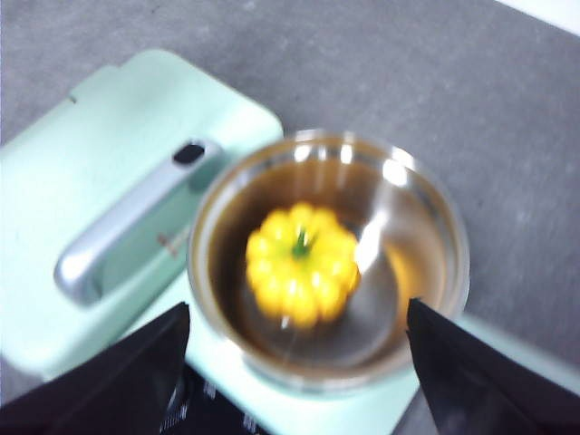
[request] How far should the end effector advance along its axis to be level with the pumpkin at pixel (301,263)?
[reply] Ignoring sideways offset, the pumpkin at pixel (301,263) is ahead of the fingertips along the approach axis by 12.9 centimeters.
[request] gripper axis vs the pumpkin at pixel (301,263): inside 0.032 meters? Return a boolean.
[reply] false
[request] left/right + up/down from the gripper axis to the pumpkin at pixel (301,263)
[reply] To center the pumpkin at pixel (301,263) on the tool axis, the gripper moves 0.2 centimeters to the right and 5.1 centimeters down.
